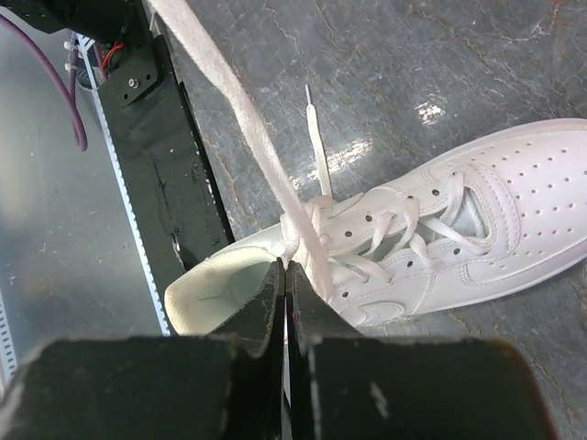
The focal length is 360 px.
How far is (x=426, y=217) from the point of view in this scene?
0.19 metres

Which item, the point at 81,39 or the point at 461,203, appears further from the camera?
the point at 81,39

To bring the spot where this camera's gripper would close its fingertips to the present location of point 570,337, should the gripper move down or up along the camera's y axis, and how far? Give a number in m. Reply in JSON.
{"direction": "down", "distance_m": 0.054}

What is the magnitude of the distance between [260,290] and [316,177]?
8.16 inches

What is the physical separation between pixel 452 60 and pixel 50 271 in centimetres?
55.1

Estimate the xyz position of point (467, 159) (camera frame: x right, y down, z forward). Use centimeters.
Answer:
(9.8, -3.5, 20.0)

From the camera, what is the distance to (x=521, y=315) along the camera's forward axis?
24.0cm

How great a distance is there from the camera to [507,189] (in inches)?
7.26

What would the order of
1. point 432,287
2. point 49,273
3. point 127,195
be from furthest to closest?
point 49,273 → point 127,195 → point 432,287

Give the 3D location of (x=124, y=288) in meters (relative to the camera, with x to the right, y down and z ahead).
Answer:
(-0.201, 0.081, 0.428)

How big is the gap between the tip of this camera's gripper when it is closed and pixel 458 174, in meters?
0.11

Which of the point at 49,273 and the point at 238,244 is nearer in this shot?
the point at 238,244

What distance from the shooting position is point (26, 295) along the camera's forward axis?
53.5cm

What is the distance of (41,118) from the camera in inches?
19.70

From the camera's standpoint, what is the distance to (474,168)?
192 millimetres

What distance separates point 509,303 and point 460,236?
0.10 metres

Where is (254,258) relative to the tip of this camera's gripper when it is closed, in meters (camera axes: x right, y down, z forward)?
(-0.022, 0.003, 0.078)

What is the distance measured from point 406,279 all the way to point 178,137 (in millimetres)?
283

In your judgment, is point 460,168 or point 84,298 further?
point 84,298

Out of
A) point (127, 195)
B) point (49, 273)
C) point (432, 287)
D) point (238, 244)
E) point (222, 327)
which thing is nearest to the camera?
point (222, 327)

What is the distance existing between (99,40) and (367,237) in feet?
1.28

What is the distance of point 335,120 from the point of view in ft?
0.98

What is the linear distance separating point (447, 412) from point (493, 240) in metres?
0.18

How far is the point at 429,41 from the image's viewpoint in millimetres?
261

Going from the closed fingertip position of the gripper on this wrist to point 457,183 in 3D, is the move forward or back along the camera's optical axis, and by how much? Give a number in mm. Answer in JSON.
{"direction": "forward", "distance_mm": 38}

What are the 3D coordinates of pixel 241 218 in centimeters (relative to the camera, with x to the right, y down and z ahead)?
(-4.8, -0.2, 34.7)

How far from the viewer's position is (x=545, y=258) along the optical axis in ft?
0.63
